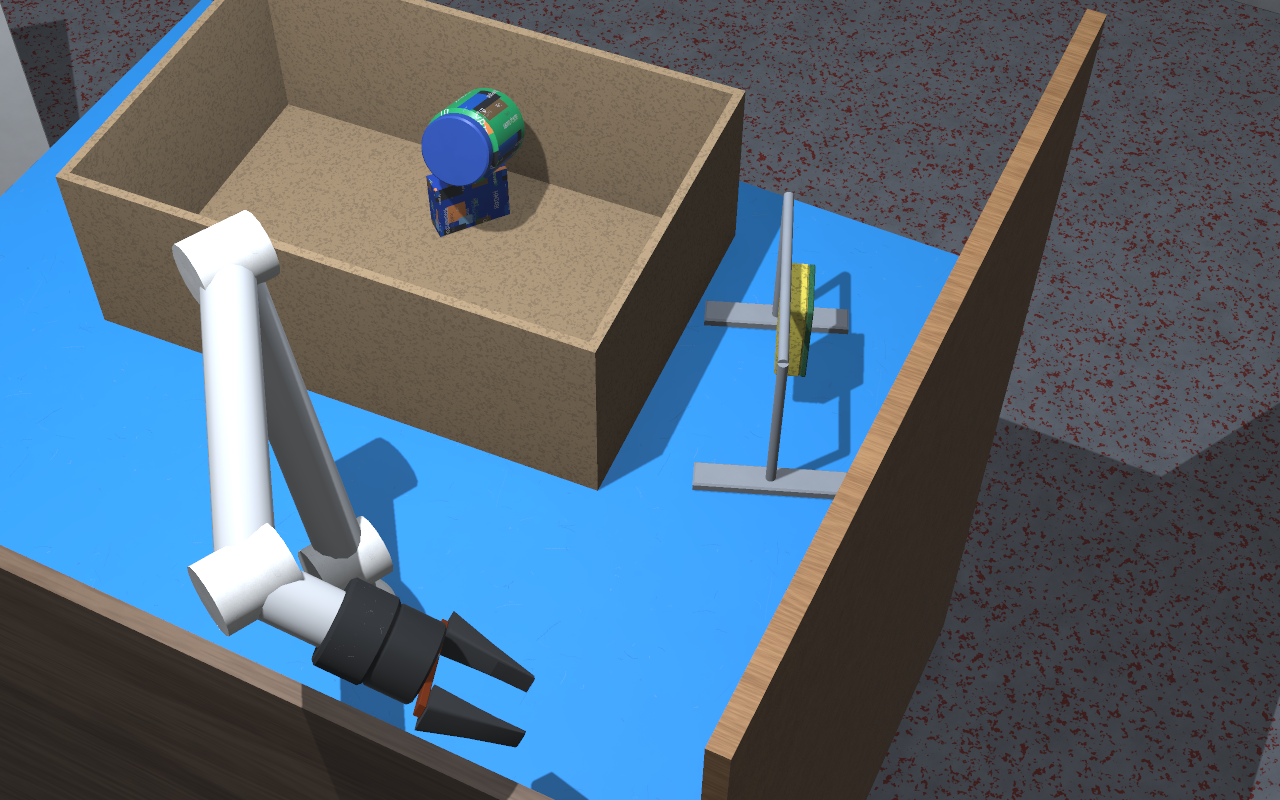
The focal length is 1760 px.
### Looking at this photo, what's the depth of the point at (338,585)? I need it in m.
1.60 m

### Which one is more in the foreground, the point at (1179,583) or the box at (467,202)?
The box at (467,202)

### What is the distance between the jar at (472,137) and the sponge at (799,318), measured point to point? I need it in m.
0.42 m

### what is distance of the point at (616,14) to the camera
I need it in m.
3.49 m

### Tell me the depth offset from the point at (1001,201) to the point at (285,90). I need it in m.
0.61 m

